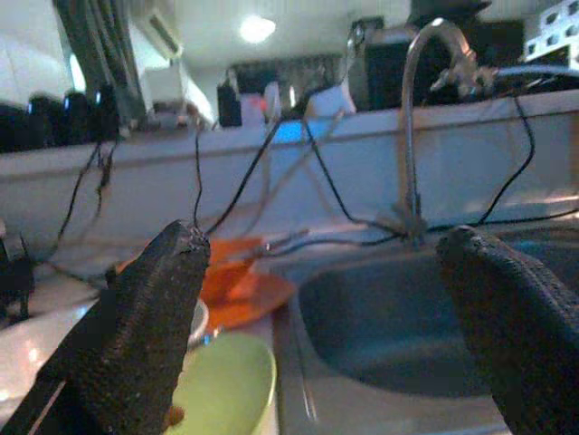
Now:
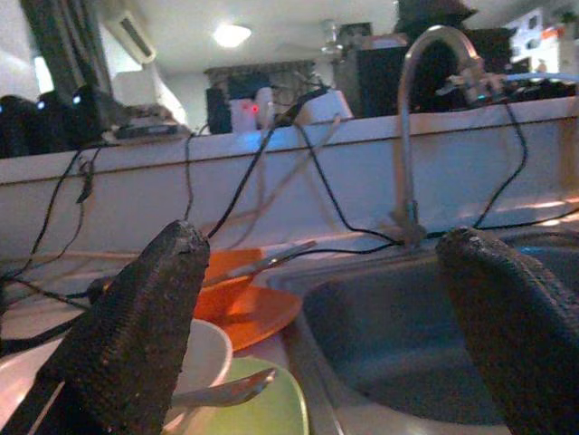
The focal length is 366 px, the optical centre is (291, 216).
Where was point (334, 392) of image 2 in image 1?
[308, 367]
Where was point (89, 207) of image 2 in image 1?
[106, 197]
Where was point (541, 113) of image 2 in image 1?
[552, 106]
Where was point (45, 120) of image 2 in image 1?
[71, 116]
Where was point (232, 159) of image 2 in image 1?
[240, 153]
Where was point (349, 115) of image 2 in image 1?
[353, 110]
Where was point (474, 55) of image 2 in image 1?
[467, 50]
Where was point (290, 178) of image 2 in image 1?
[295, 170]
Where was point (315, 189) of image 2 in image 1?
[319, 182]
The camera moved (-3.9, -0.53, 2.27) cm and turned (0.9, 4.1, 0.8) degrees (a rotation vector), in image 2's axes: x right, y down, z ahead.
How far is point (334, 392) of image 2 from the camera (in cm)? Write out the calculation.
In image 1: (308, 367)
Lens distortion: small
With the camera's turn undone = (308, 367) rotated by (-0.9, -4.1, -0.8) degrees = (284, 374)
Disparity in x = 284 − 334 = -50 px
Pixels from centre = 284 − 291 = -7 px
Depth = (focal length × move right − pixels from centre × move ahead) ÷ disparity = (366 × (-3.9) − (-7) × 2.27) ÷ (-50) = (-1427.4 − (-15.89)) ÷ (-50) = -1411.51 ÷ (-50) = 28.2 cm
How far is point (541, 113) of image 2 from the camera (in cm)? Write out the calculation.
In image 1: (552, 106)
Lens distortion: small
With the camera's turn undone = (552, 106) rotated by (-0.9, -4.1, -0.8) degrees = (512, 114)
Disparity in x = 512 − 541 = -29 px
Pixels from centre = 512 − 291 = 221 px
Depth = (focal length × move right − pixels from centre × move ahead) ÷ disparity = (366 × (-3.9) − 221 × 2.27) ÷ (-29) = (-1427.4 − 501.67) ÷ (-29) = -1929.07 ÷ (-29) = 66.5 cm
